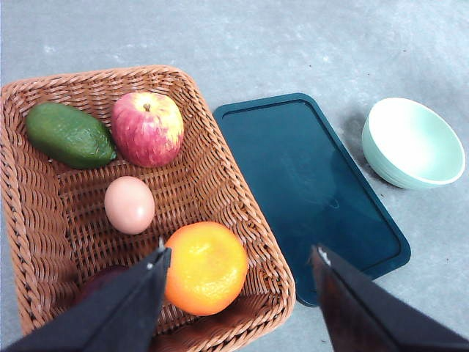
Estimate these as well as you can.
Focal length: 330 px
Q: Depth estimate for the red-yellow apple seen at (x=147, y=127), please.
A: around 31.5 centimetres
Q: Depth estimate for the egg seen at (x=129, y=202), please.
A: around 30.1 centimetres
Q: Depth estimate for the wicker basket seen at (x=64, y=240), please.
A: around 30.4 centimetres
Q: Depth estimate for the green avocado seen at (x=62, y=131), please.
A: around 30.7 centimetres
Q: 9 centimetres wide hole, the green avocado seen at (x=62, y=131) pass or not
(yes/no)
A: yes
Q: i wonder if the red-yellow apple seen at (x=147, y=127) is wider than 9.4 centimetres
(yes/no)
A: no
